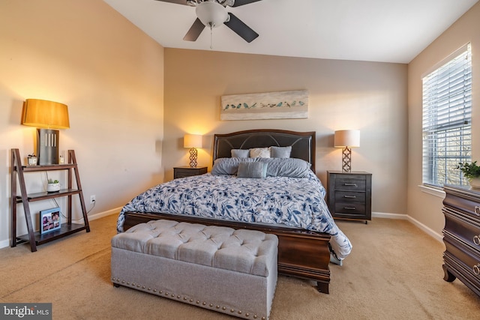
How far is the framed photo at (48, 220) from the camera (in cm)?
259.8
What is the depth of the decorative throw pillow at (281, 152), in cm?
370.5
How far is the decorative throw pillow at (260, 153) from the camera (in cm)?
370.9
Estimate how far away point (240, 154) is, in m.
3.836
